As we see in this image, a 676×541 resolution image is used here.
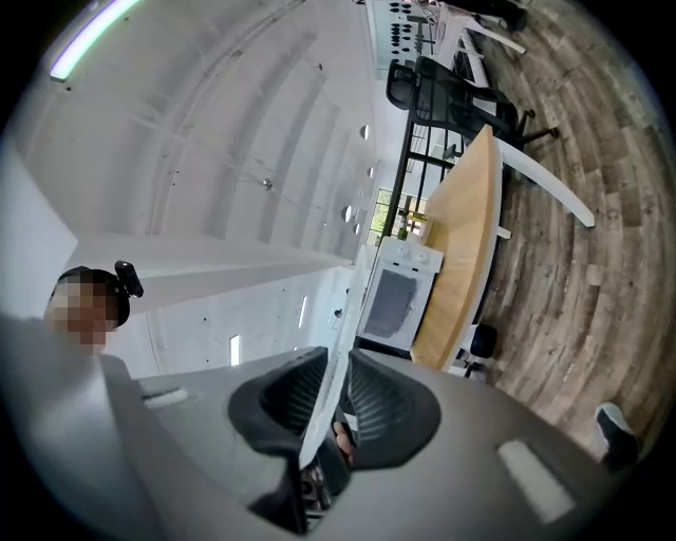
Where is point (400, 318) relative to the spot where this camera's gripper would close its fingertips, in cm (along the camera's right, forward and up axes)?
(26.4, 51.0, -15.0)

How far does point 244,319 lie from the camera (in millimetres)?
3532

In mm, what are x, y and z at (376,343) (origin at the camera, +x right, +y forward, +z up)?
(158, 615, -309)

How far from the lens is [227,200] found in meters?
2.250

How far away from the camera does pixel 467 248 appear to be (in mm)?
401

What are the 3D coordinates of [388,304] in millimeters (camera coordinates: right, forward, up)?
(204, 629, -146)

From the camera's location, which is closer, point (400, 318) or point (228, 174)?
point (400, 318)

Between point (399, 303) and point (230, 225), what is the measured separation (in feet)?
9.775

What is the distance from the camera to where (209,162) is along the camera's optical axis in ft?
5.506

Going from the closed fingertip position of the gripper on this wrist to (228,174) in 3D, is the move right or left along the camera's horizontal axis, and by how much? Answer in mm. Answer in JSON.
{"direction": "left", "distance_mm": 1792}

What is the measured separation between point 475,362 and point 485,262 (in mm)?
1145

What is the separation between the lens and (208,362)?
8.330 ft

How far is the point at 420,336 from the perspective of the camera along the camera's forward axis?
563mm

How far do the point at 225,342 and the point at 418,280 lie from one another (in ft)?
13.424

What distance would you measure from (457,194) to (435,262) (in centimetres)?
29.7

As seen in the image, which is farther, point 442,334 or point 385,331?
point 385,331

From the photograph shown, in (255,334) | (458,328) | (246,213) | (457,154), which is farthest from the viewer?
(255,334)

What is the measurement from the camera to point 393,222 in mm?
1222

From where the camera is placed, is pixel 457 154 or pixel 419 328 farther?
pixel 457 154

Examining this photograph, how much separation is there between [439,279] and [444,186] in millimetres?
518

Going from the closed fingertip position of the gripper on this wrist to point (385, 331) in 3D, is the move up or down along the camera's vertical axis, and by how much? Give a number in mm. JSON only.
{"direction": "down", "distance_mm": 207}

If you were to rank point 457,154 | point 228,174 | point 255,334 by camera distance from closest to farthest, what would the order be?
1. point 457,154
2. point 228,174
3. point 255,334

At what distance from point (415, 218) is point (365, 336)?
68.7cm

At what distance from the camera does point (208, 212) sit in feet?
6.590

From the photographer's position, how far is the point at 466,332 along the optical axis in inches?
14.50

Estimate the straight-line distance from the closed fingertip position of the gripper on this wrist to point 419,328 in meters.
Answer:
0.639

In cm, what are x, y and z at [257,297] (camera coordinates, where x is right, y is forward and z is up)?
(-213.4, 388.5, -73.8)
